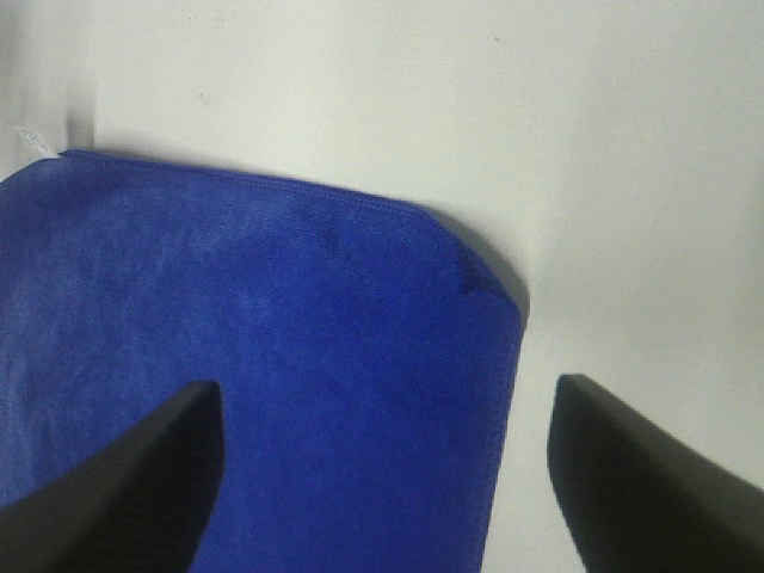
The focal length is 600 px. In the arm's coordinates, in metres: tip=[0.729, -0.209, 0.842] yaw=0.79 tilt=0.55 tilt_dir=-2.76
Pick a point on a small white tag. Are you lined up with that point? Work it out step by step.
Small white tag: at (32, 140)
Going straight down, the gripper lands at: (518, 316)
Offset right in the image ≈ -0.288 m
Offset up in the image ≈ 0.065 m
Image right, in the arm's axes = (cos(yaw), sin(yaw)) = (cos(0.79), sin(0.79)) = (0.704, 0.710)
Image up, in the arm's axes = (-sin(yaw), cos(yaw)) = (-0.710, 0.704)
Move = offset right × image right + offset up × image up = -0.288 × (0.704, 0.710) + 0.065 × (-0.710, 0.704) = (-0.249, -0.159) m
Goal = tip + move = (0.729, -0.209) + (-0.249, -0.159) = (0.480, -0.368) m
Length of the move = √((-0.249)² + (-0.159)²) = 0.295 m
Lined up (within 0.02 m)? 0.295 ≥ 0.02, so no
